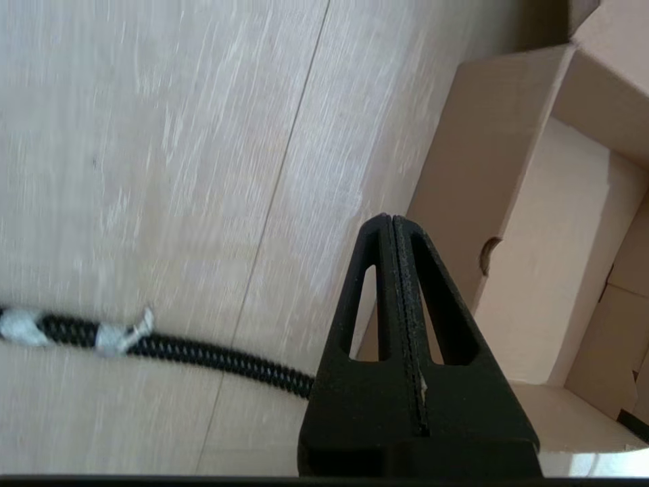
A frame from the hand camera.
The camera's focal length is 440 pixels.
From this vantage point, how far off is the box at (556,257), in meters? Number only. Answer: 0.491
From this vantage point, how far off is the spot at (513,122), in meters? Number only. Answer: 0.316
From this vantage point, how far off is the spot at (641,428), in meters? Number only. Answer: 0.473
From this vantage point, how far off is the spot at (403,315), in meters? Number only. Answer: 0.093
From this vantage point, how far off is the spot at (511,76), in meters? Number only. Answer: 0.329
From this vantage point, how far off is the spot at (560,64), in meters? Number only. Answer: 0.287
